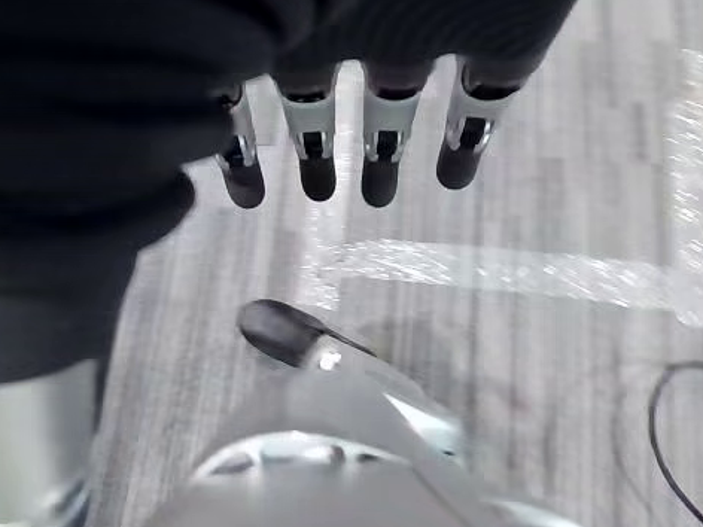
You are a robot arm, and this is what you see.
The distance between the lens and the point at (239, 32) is 6.0 centimetres.
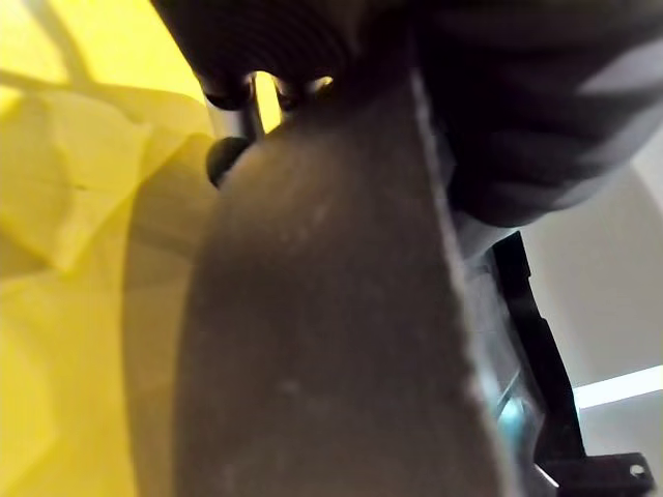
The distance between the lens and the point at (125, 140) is 11.4 centimetres.
